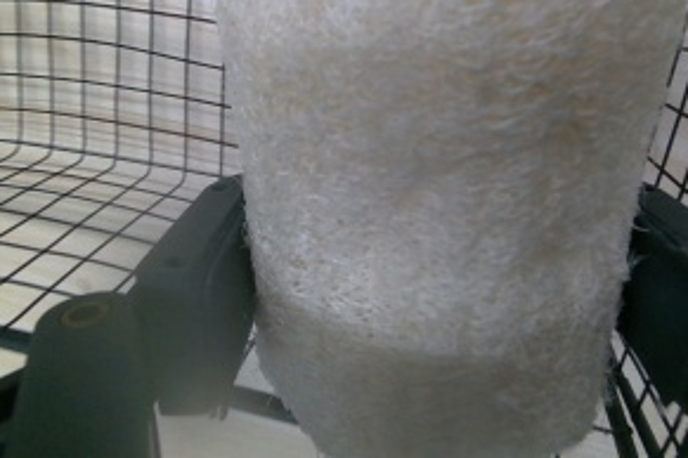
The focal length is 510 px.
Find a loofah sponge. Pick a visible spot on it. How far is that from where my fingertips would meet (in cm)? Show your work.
Where the fingertips would meet: pixel (420, 213), depth ≈ 11.2 cm
Loofah sponge: pixel (448, 185), depth ≈ 5.9 cm
Forward = object depth - fingertip depth = 5.9 - 11.2 = -5.3 cm
Right of the fingertips ≈ -0.1 cm
Down from the fingertips ≈ -0.7 cm
Distance = √(forward² + right² + down²) = √((-5.3)² + (-0.1)² + (-0.7)²) = 5.3 cm
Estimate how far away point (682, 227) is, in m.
0.08
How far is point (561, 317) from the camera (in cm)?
6.8
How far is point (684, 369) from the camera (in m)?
0.07
